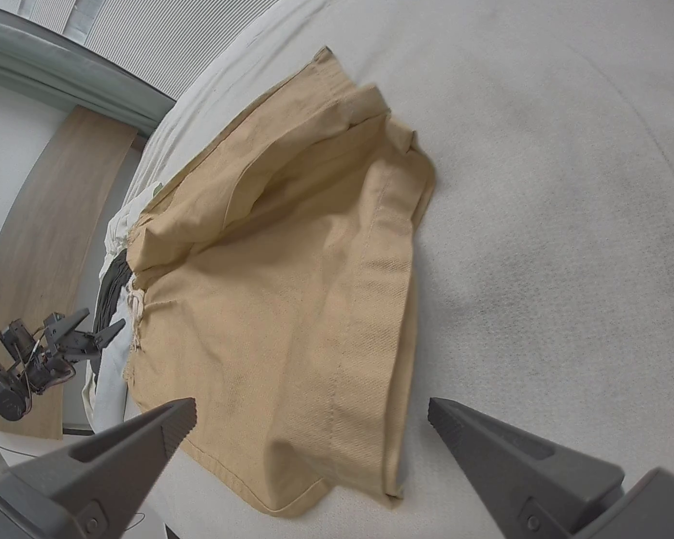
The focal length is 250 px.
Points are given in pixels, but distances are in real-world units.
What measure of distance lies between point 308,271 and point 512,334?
0.121 metres

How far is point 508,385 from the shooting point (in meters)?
0.088

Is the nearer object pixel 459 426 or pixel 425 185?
pixel 459 426

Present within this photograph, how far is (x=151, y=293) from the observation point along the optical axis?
302mm

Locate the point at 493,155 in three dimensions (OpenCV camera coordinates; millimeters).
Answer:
(83, -60, 115)

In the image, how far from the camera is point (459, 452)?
0.067 metres

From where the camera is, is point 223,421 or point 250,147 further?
point 250,147

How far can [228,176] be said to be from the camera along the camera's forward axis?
0.157 m

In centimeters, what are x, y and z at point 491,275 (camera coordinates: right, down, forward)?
(7.0, 0.2, 10.4)

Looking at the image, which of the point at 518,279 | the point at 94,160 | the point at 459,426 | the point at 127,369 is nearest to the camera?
the point at 459,426

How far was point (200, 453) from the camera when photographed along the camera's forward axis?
172mm

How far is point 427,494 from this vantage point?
8.8cm

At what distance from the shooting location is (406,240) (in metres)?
0.114

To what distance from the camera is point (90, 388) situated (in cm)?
49.9

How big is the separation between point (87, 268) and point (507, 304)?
1245 mm

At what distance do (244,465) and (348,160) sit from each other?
226 millimetres

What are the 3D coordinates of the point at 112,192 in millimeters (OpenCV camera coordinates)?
(-1060, -381, 887)

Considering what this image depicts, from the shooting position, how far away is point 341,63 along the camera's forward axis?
0.720ft

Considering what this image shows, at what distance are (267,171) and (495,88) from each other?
0.508 ft

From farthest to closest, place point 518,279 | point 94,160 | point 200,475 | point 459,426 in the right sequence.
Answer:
point 94,160 > point 200,475 > point 518,279 > point 459,426

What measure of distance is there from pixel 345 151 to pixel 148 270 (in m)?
0.320

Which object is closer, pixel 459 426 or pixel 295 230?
pixel 459 426

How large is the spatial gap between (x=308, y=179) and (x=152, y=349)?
31.4 cm
